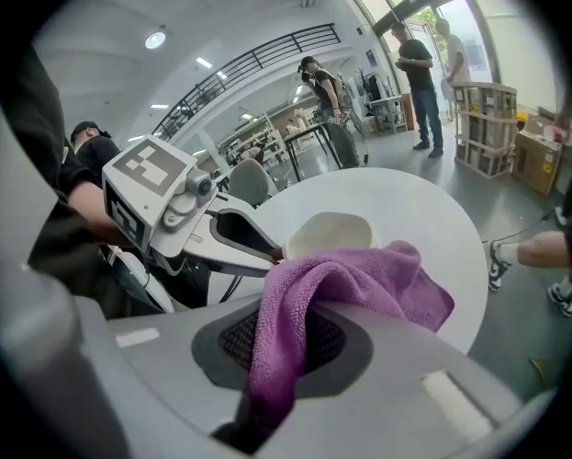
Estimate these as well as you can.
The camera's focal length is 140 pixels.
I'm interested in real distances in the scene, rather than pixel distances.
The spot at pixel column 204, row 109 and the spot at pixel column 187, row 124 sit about 0.74 metres from each other.
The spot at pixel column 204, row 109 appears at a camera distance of 2.96 metres.
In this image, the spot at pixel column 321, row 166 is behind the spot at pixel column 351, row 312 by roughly 2.38 metres.
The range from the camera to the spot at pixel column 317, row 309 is 0.08 metres.
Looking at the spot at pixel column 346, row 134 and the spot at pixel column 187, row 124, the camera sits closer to the spot at pixel column 346, row 134.
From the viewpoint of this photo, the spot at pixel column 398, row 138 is 1.88 metres away.
